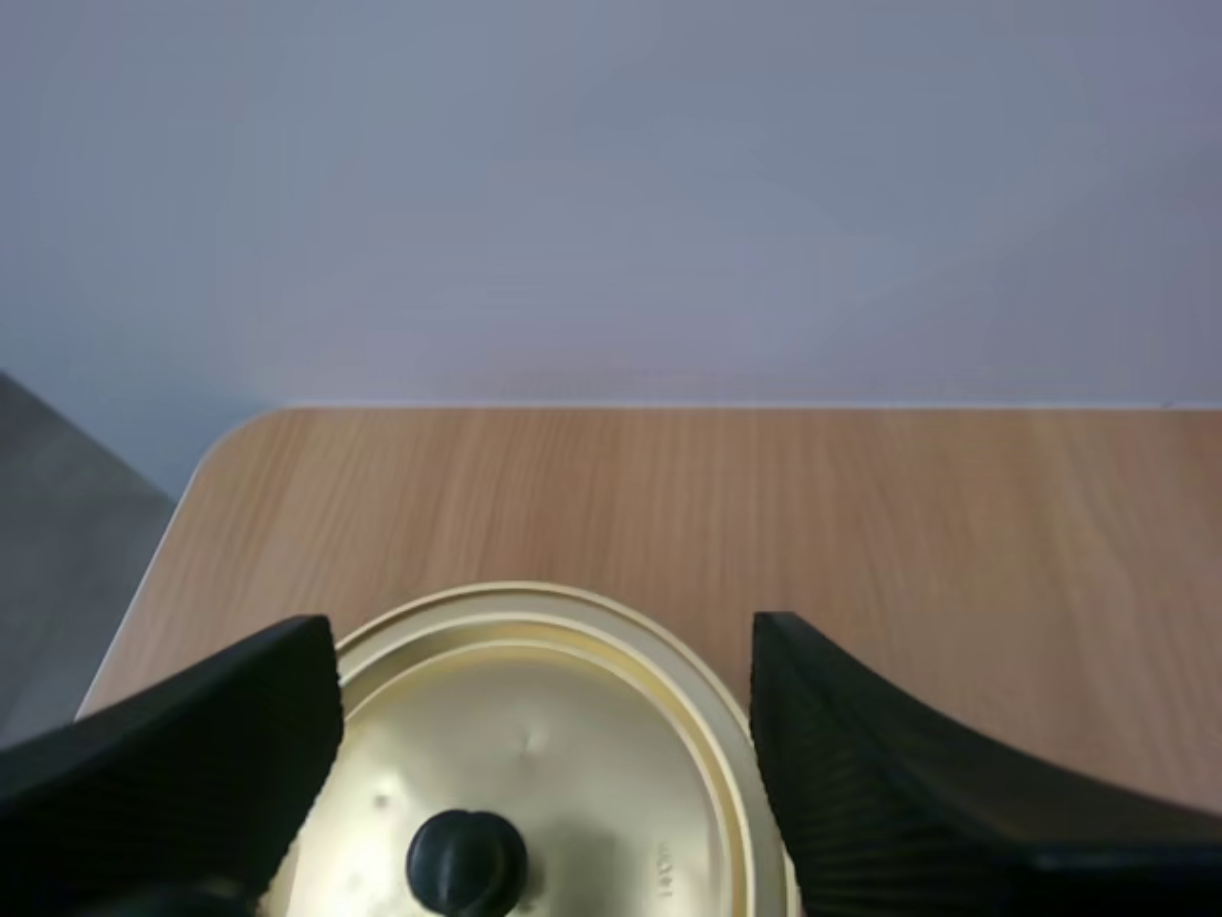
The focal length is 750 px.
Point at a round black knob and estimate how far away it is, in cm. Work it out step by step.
Position in the image: (464, 854)
Opposite edges: (407, 863), (526, 863)
Size in the image = 526 - 407 = 119 px
Real size ≈ 3.0 cm
Depth = focal length * real size / size in the image = 750 * 3.0 / 119 = 18.9 cm
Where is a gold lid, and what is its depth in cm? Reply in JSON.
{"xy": [638, 830], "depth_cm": 20.1}
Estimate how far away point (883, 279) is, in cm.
29.5
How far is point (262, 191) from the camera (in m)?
0.282
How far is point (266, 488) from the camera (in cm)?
38.1
